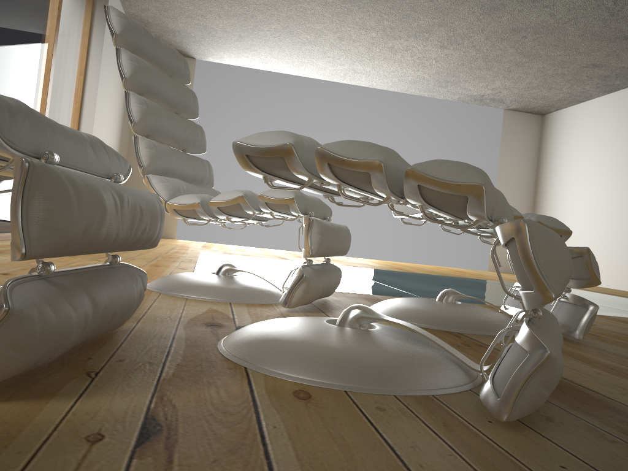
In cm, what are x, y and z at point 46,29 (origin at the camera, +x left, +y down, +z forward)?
(194, -137, 394)

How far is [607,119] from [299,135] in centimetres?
709

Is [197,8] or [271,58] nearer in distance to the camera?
[197,8]

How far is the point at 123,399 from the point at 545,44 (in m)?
5.87

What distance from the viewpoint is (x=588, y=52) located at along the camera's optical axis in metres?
5.65

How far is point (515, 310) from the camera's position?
2031 millimetres

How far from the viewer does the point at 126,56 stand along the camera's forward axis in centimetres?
187

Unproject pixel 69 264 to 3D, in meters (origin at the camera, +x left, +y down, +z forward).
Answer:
(1.10, 0.20, 2.45)

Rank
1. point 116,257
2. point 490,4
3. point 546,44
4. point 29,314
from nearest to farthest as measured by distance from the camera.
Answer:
1. point 29,314
2. point 116,257
3. point 490,4
4. point 546,44

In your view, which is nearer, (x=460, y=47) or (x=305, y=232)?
(x=305, y=232)

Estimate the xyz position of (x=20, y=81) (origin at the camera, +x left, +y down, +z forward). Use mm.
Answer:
(1923, -904, 3562)

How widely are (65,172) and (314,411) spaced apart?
47cm

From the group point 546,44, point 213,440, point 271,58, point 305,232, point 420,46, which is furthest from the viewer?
point 271,58

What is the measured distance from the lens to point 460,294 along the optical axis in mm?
1901

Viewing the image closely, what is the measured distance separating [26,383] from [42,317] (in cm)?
12

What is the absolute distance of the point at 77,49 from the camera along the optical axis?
15.8 feet

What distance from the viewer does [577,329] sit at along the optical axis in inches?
65.9

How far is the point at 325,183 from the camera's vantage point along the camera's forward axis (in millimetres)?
1053

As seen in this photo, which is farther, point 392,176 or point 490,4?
point 490,4

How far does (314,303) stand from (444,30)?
14.3ft

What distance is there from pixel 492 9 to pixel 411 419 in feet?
16.1

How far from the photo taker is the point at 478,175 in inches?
32.0

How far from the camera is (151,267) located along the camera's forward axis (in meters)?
2.71
